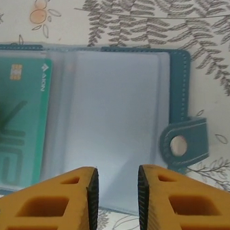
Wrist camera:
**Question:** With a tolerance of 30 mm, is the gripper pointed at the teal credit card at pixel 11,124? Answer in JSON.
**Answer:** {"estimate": false}

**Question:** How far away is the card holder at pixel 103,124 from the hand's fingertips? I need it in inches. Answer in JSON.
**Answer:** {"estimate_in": 3.2}

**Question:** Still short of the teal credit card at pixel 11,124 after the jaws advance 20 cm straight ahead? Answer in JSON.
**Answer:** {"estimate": false}

